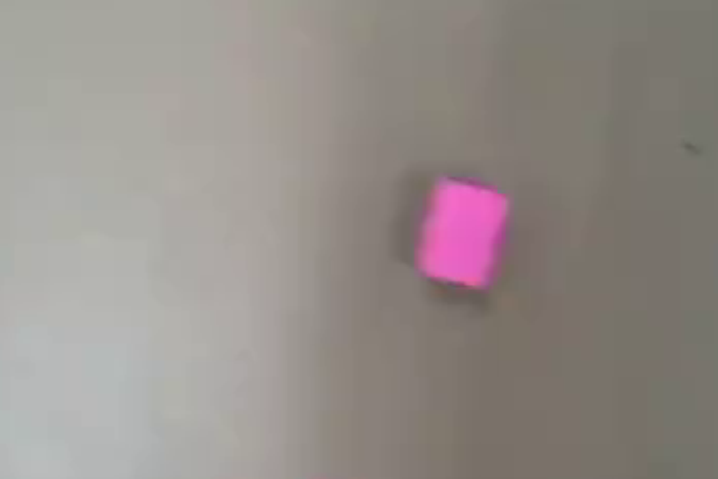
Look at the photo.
The estimated width of the pink block at <467, 213> is 2.7 cm.
